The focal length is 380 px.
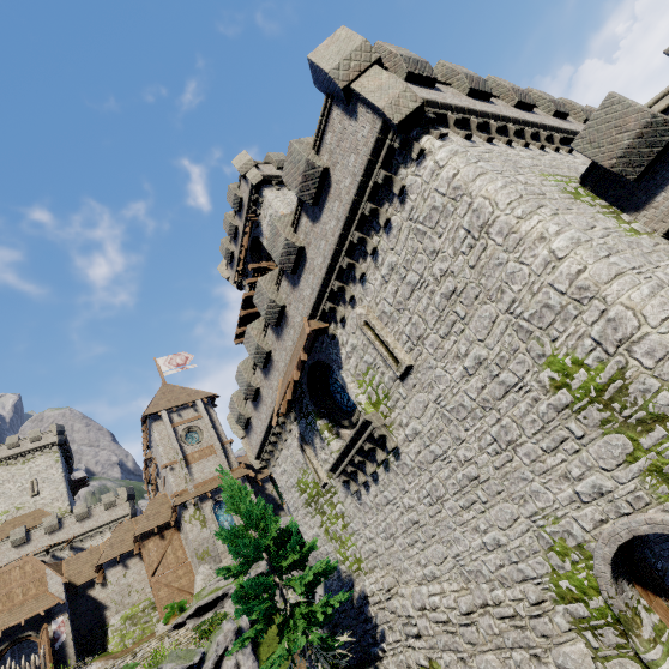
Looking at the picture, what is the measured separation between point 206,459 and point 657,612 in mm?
33226

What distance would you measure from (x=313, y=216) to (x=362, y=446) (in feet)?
27.4

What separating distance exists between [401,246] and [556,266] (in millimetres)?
4249

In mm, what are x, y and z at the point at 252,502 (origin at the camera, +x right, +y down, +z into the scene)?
(-3392, 6904, 15868)

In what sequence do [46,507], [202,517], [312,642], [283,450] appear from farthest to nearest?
[46,507], [202,517], [283,450], [312,642]

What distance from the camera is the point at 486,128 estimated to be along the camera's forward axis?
11562 mm

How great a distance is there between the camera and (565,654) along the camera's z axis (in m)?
9.08

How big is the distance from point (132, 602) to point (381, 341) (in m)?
34.2

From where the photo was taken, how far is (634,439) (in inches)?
285

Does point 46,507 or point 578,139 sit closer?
point 578,139

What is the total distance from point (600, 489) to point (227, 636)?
21.7m

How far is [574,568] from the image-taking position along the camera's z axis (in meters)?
8.75

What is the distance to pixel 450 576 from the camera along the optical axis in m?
12.1

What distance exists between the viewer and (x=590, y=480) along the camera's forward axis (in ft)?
26.4

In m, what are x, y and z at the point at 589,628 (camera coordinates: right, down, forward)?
(5.72, 6.60, 8.78)

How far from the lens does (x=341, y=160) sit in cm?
1155

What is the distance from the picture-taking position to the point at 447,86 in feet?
42.6

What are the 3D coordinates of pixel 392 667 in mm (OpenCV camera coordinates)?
(2137, 12290, 14421)

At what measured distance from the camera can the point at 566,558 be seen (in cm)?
885

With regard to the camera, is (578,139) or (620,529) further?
(578,139)

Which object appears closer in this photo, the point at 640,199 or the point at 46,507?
the point at 640,199

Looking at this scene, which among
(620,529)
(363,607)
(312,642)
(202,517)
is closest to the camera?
(620,529)

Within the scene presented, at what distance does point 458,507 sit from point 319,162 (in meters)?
11.2
